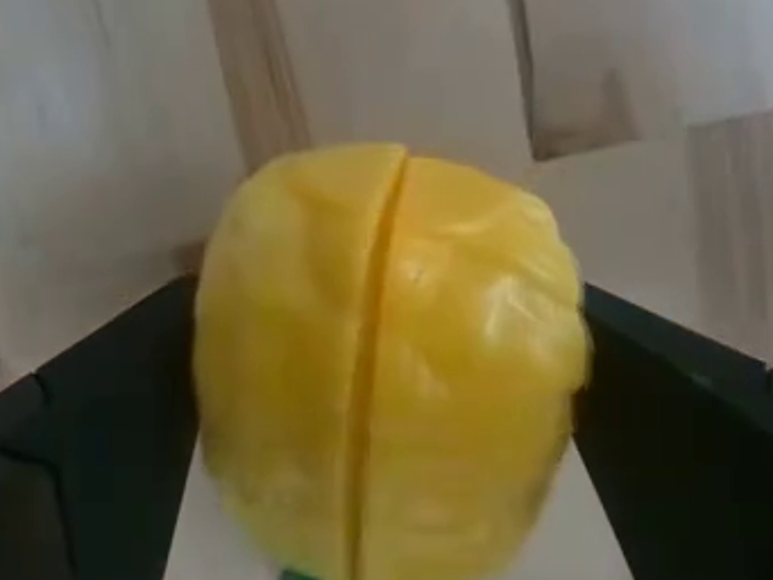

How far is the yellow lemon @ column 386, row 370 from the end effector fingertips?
3.0 cm.
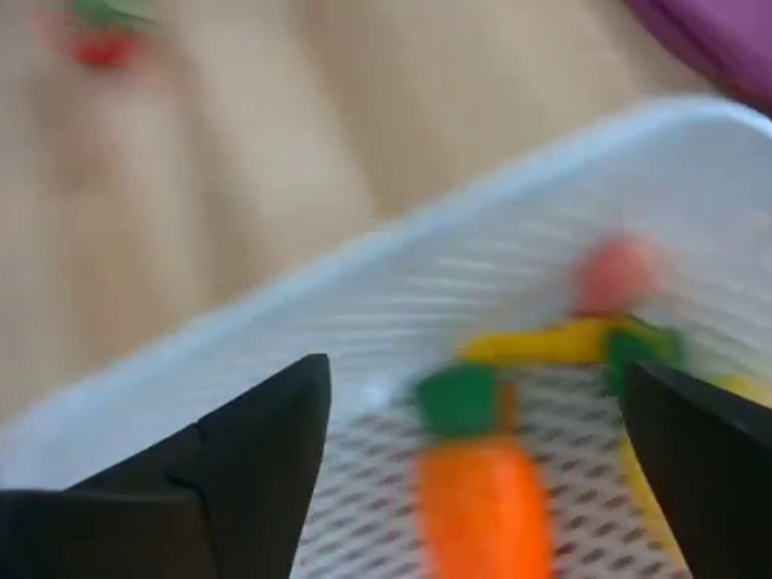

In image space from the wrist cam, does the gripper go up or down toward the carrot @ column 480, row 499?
Down.
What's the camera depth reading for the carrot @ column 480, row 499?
16.0 cm.
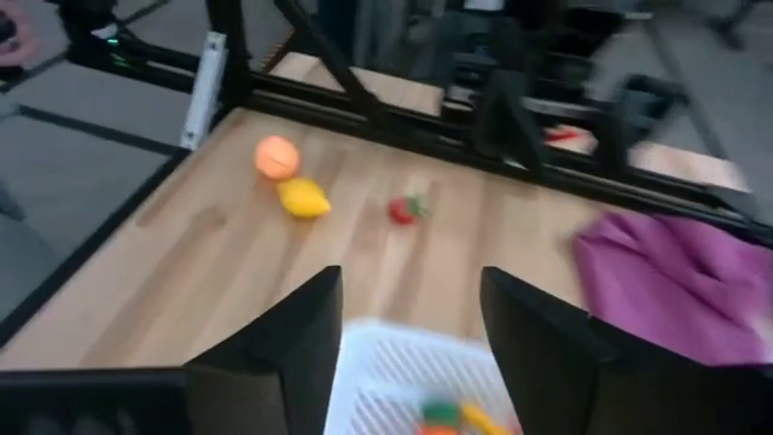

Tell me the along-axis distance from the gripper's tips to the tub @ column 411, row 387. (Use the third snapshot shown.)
16.4 cm.
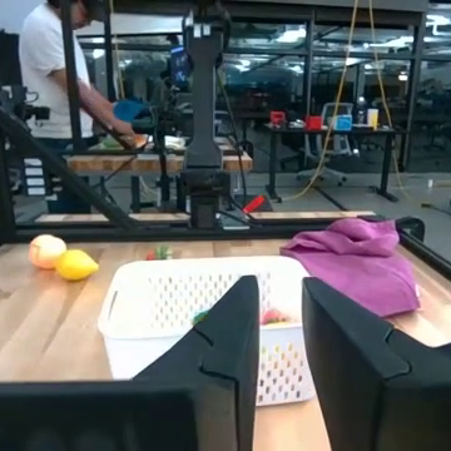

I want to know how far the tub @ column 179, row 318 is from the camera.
45.8 cm.
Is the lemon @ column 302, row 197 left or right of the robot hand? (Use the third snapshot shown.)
Left.
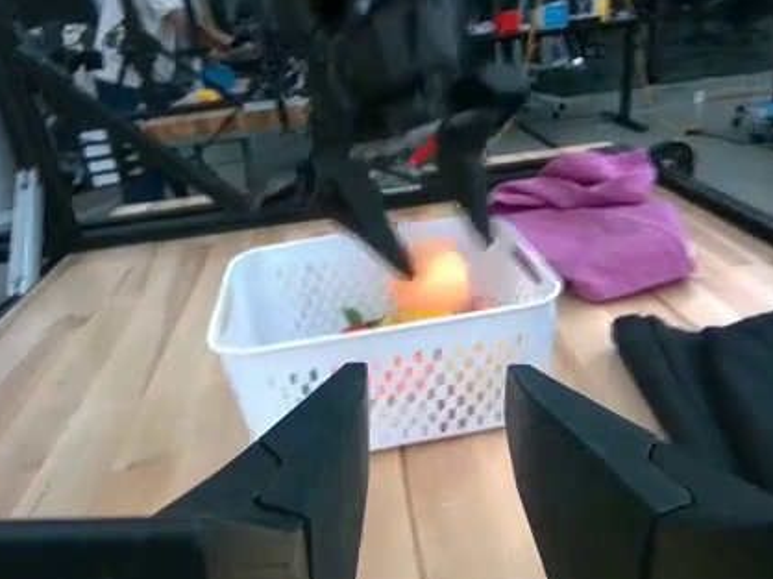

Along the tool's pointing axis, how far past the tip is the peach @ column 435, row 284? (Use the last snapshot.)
27.3 cm.
